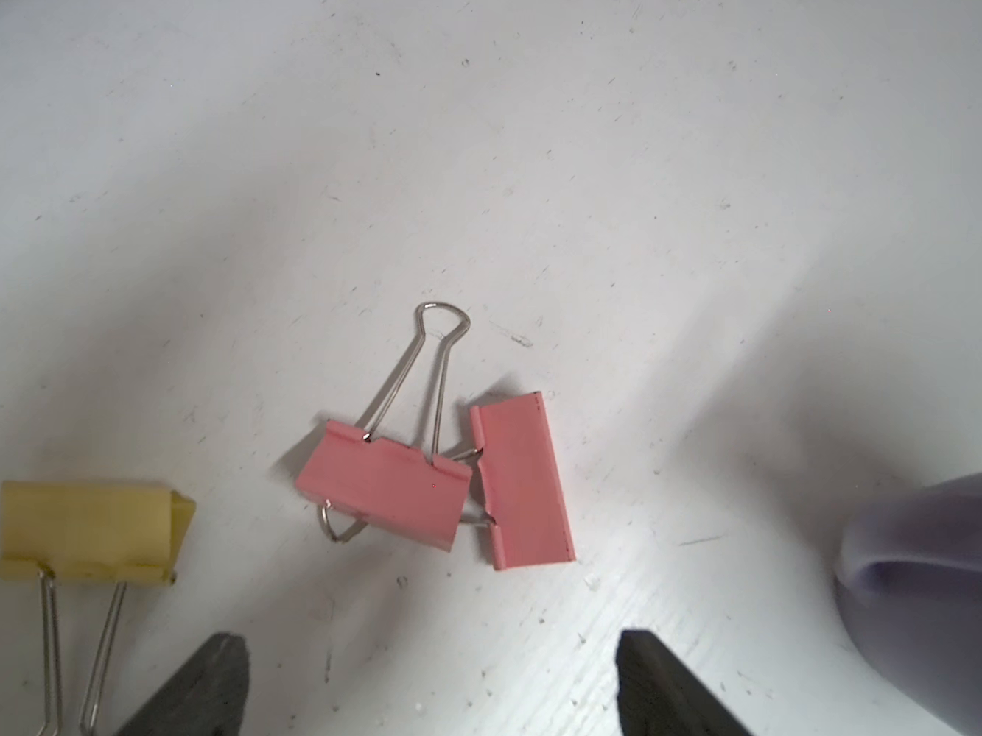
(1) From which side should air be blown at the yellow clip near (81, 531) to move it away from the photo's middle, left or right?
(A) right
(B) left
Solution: A
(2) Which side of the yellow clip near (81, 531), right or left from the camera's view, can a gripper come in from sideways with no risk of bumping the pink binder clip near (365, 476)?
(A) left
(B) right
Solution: A
